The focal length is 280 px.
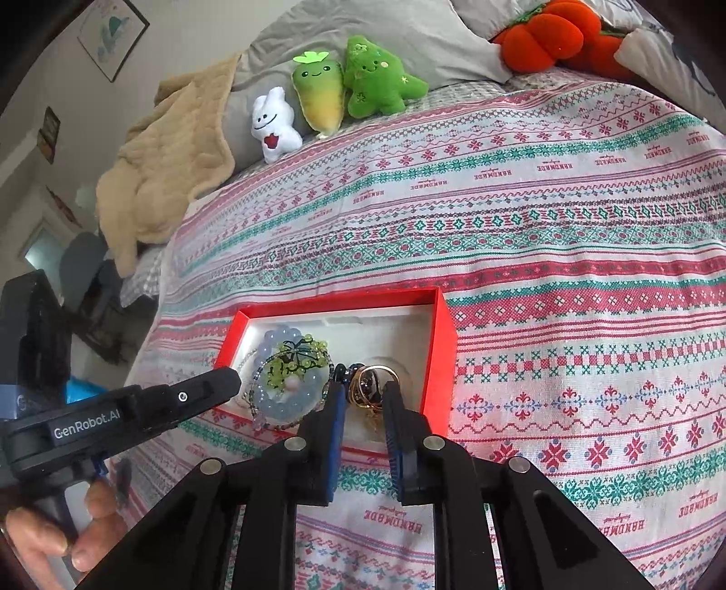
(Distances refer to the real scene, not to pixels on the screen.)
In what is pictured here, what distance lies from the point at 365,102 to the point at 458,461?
594mm

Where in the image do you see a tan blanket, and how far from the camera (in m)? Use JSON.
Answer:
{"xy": [167, 154], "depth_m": 0.661}

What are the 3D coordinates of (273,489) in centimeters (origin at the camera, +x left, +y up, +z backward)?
(2.3, -4.3, -5.8)

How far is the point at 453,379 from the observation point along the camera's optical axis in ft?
0.567

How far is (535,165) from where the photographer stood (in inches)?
8.55

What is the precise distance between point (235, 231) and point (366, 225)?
0.278 metres

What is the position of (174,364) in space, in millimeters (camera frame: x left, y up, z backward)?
(257, -61, -311)

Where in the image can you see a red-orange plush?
(544, 36)

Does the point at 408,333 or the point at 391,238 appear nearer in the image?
the point at 408,333

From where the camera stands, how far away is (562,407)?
0.409 ft

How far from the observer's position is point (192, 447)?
235 millimetres

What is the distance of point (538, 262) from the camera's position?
17.3cm

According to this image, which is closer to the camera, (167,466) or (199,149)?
(167,466)

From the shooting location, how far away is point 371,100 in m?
0.425

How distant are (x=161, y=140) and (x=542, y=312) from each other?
45.76 inches

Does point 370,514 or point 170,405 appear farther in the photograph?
point 370,514

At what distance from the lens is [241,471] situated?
0.065m

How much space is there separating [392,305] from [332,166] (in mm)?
284

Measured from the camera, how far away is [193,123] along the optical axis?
2.023 feet
